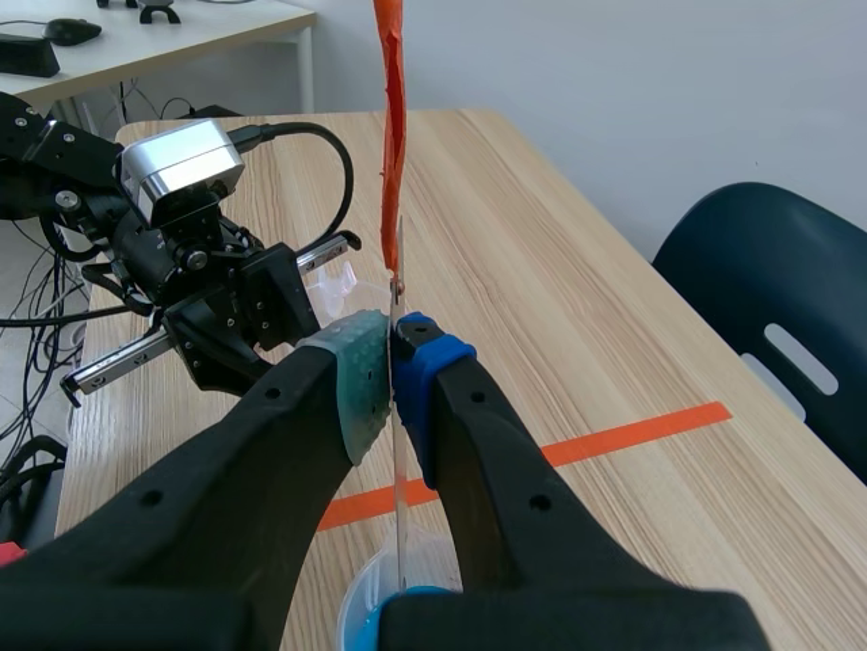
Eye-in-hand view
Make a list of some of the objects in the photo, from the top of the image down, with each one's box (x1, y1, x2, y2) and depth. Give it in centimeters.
white desk: [0, 0, 316, 122]; 95.1 cm
black computer mouse: [43, 19, 102, 46]; 92.3 cm
dark blue plastic chair: [653, 183, 867, 483]; 65.4 cm

